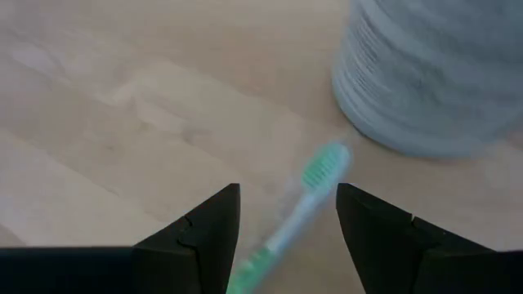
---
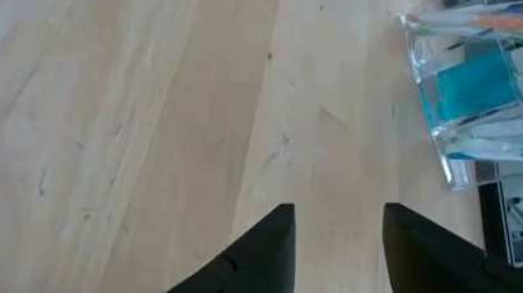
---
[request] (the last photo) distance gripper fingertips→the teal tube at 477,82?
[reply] Approximately 12.4 inches.
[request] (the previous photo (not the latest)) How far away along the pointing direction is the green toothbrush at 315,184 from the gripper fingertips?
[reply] Approximately 1.5 inches.
